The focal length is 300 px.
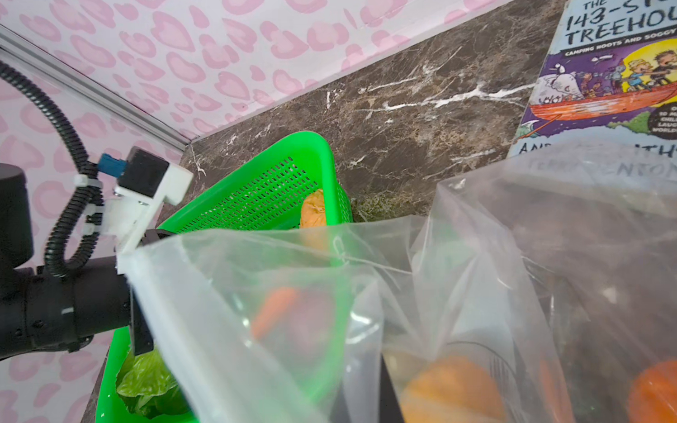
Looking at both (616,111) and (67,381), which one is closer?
(616,111)

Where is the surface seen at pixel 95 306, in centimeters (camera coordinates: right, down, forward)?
(-18.2, 6.6, 25.0)

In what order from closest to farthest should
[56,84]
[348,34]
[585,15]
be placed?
[585,15], [348,34], [56,84]

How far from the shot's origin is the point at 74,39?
1.997 feet

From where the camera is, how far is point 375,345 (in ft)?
0.569

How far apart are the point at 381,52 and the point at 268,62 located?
220 millimetres

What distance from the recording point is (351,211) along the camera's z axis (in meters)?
0.386

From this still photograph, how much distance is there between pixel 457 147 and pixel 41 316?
38.2cm

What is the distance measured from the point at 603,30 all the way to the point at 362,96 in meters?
0.300

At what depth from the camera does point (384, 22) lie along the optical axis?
18.08 inches

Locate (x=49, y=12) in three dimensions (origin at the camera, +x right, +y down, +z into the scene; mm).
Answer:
(-506, -330, 565)

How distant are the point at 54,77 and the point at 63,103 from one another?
0.166 feet

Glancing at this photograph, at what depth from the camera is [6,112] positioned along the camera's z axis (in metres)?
0.628

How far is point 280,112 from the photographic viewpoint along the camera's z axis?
60.4cm

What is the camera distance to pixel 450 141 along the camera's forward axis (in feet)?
1.125

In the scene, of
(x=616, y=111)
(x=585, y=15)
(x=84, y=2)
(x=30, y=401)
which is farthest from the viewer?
(x=30, y=401)

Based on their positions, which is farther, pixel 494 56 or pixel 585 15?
pixel 494 56

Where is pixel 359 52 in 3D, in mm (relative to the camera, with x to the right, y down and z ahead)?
(38, -259, 514)

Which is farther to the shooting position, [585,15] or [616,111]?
[585,15]

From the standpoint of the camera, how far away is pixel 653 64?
0.221m

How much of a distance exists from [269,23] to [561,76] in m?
0.436

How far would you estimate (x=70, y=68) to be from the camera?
0.679 meters

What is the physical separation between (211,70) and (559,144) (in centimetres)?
61.5
